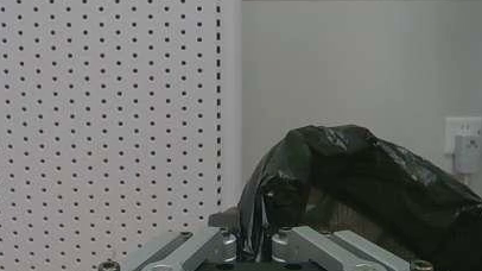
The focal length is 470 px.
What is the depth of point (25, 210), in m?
0.509
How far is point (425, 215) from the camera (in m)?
0.292
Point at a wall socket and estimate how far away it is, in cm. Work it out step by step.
Pixel: (456, 125)
Edges: (445, 135), (481, 135)
Span in pixels = 481 - 445 = 36 px
Actual span ≈ 7.8 cm
Distance from the camera = focal length * actual span / span in pixels = 470 * 7.8 / 36 = 101.8 cm
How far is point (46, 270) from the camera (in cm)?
51.7
